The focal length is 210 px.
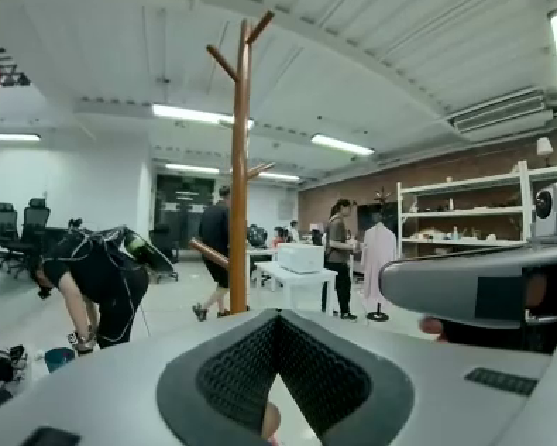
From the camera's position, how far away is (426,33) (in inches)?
46.78

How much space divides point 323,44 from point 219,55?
61.14 inches

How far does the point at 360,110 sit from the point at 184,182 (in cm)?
434.5

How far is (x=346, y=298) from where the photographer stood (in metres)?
2.549

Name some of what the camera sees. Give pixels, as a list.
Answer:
- person (96, 273)

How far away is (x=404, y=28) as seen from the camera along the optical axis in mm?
1209

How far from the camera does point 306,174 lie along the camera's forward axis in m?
5.298

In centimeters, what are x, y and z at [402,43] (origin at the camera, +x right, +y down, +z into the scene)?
(113.2, -158.8, 136.7)

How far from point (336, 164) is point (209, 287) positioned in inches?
161.74

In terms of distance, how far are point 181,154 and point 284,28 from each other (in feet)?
13.043

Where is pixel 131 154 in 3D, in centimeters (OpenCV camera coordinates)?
(-275.6, -124.6, 337.6)

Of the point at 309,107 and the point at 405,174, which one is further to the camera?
the point at 405,174

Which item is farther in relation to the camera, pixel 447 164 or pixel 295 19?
pixel 447 164

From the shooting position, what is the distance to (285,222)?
549.1 centimetres

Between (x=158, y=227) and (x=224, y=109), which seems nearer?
(x=224, y=109)

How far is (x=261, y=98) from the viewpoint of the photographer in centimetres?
250.2

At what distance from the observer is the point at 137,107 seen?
2422 mm

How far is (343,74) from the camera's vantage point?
1.945m
